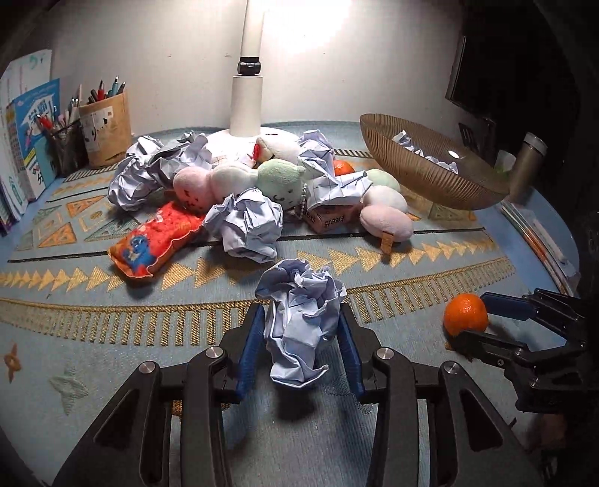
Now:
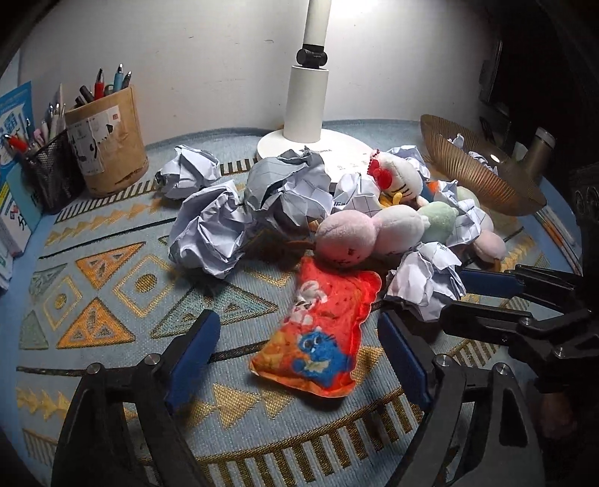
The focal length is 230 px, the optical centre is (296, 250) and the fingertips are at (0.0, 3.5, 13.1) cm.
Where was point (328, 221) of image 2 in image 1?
[178, 173]
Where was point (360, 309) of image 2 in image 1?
[180, 233]
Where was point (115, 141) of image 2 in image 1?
[108, 130]
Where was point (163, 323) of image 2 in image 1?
[92, 235]
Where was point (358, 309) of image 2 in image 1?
[179, 232]
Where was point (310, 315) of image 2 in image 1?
[145, 226]
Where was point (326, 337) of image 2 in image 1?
[146, 240]
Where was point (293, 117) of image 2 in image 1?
[233, 116]
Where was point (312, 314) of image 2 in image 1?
[147, 226]
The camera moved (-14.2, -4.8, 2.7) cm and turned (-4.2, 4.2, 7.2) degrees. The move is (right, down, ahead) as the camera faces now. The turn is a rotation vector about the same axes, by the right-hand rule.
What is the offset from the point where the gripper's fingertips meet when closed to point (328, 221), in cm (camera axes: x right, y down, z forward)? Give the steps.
Match in image 1: (178, 173)
Lens distortion: too large to triangulate
Depth ≈ 13.2 cm
Right of the camera = (x − centre x) × depth ÷ focal length = (328 − 296) × 13.2 ÷ 230 = 1.8 cm
Down from the camera = (y − centre y) × depth ÷ focal length = (221 − 250) × 13.2 ÷ 230 = -1.7 cm
From the fingertips = (right, down, depth) − fingertips = (1.8, -1.7, 13.2) − (0.0, 3.5, 13.1) = (1.8, -5.2, 0.1) cm
Would the fingertips close on that exact spot? no
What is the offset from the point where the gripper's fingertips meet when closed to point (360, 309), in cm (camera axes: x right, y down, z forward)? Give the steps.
Match in image 1: (180, 233)
Lens distortion: too large to triangulate
Depth ≈ 12.9 cm
Right of the camera ≈ 3.7 cm
Down from the camera ≈ 3.5 cm
From the fingertips = (right, down, depth) − fingertips = (3.7, 3.5, 12.9) − (0.0, 3.5, 13.1) = (3.7, 0.0, -0.2) cm
Would the fingertips close on that exact spot? maybe
